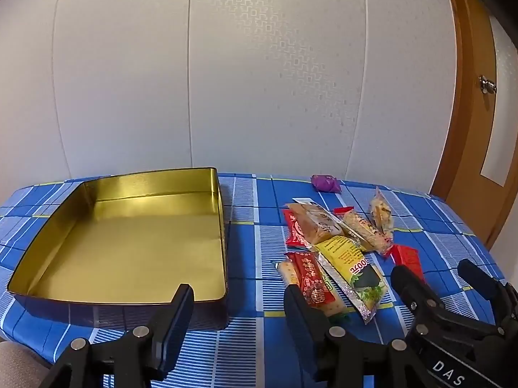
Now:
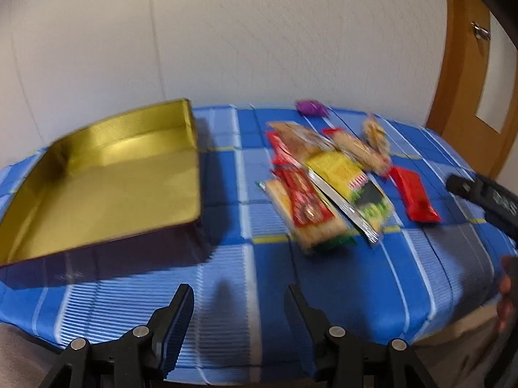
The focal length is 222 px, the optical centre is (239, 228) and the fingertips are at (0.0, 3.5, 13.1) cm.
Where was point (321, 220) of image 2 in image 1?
[323, 301]
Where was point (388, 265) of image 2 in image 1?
[378, 338]
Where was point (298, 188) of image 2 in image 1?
[307, 274]
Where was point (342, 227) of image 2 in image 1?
[340, 307]
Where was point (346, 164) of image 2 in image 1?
[350, 250]
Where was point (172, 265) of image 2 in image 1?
[194, 329]
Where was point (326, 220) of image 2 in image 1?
[327, 302]
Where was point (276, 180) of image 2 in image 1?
[288, 261]
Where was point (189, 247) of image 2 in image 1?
[213, 317]
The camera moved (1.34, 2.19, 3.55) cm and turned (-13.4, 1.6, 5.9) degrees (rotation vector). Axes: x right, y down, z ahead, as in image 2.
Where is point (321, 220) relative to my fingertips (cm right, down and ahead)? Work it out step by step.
Match in image 1: (323, 301)
Lens distortion: too large to triangulate
Estimated depth ≈ 16.9 cm
Right of the camera ≈ 6.5 cm
Down from the camera ≈ -0.6 cm
Offset = (right, down, depth) - fingertips = (6.5, -0.6, 16.9) - (0.0, 3.5, 13.1) = (6.5, -4.1, 3.8) cm
Between the fingers? no
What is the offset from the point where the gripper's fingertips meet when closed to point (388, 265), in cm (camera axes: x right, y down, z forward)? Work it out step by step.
Match in image 1: (378, 338)
Lens distortion: too large to triangulate
Estimated depth ≈ 16.6 cm
Right of the camera ≈ 13.5 cm
Down from the camera ≈ 3.4 cm
Offset = (right, down, depth) - fingertips = (13.5, 3.4, 16.6) - (0.0, 3.5, 13.1) = (13.5, -0.1, 3.5) cm
Between the fingers? no
